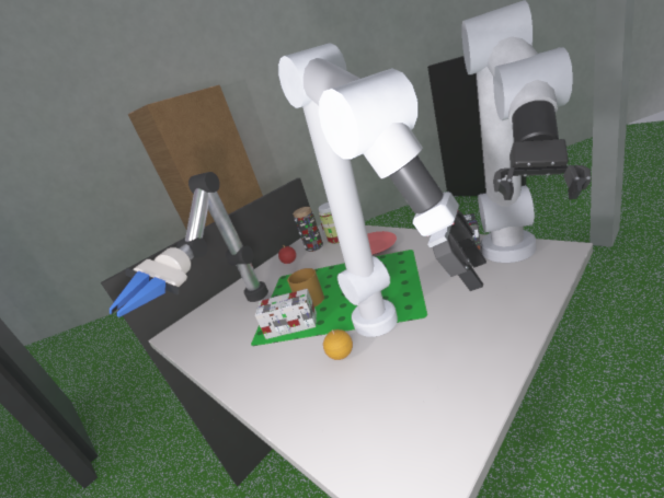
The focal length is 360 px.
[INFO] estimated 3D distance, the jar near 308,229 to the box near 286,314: 44.9 cm
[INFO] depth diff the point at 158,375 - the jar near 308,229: 102.7 cm
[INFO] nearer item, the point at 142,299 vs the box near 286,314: the point at 142,299
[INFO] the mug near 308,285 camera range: 95.8 cm
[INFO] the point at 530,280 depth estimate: 82.7 cm
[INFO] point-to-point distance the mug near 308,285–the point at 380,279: 25.2 cm
